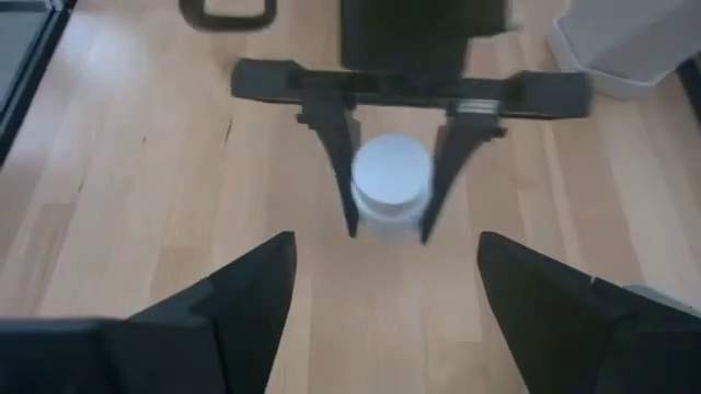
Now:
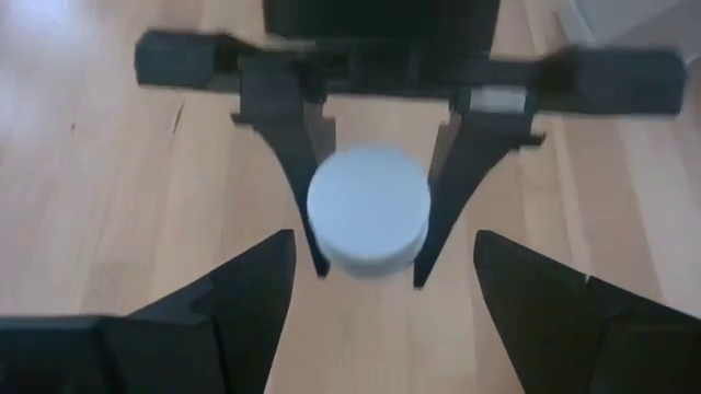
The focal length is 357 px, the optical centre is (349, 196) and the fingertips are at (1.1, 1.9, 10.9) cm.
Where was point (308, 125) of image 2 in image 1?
[348, 124]
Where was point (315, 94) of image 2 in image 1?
[350, 103]
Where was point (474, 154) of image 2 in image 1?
[461, 144]
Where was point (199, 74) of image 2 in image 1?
[275, 92]
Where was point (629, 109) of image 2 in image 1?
[563, 111]
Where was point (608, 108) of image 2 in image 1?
[547, 112]
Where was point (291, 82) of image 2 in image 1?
[337, 94]
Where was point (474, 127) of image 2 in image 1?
[460, 124]
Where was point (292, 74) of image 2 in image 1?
[337, 89]
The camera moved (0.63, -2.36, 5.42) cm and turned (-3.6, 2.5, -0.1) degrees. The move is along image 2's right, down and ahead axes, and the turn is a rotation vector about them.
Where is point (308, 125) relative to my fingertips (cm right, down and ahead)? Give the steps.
Same point in image 1: (348, 124)
Lens distortion: small
With the camera's turn undone = (348, 124) rotated by (3.6, -2.5, 0.1) degrees = (332, 100)
Shift in y = 100 - 125 = -25 px
Pixels from centre = 100 - 196 = -96 px
Depth = (focal length · move down - pixels from centre · move ahead) / shift = (357 · (-2.36) - (-96) · 5.42) / (-25) = (-842.52 - (-520.32)) / (-25) = -322.2 / (-25) = 12.9 cm
Right of the camera = (x - centre x) · depth / focal length = (308 - 349) · 12.9 / 357 = -1.5 cm
Down from the camera = (y - centre y) · depth / focal length = (125 - 196) · 12.9 / 357 = -2.6 cm
From the fingertips = (right, down, depth) - fingertips = (-1.5, -2.6, 12.9) - (1.1, 1.9, 10.9) = (-2.6, -4.5, 2.0) cm
Between the fingers? no
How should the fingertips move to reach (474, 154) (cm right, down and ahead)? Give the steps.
Same point in image 1: (461, 144)
Lens distortion: small
With the camera's turn undone = (461, 144) rotated by (3.6, -2.5, 0.1) degrees = (445, 122)
Shift in y = 122 - 154 = -32 px
Pixels from centre = 122 - 196 = -74 px
Depth = (focal length · move down - pixels from centre · move ahead) / shift = (357 · (-2.36) - (-74) · 5.42) / (-32) = (-842.52 - (-401.08)) / (-32) = -441.44 / (-32) = 13.8 cm
Right of the camera = (x - centre x) · depth / focal length = (474 - 349) · 13.8 / 357 = 4.8 cm
Down from the camera = (y - centre y) · depth / focal length = (154 - 196) · 13.8 / 357 = -1.6 cm
From the fingertips = (right, down, depth) - fingertips = (4.8, -1.6, 13.8) - (1.1, 1.9, 10.9) = (3.7, -3.5, 2.9) cm
Between the fingers? no
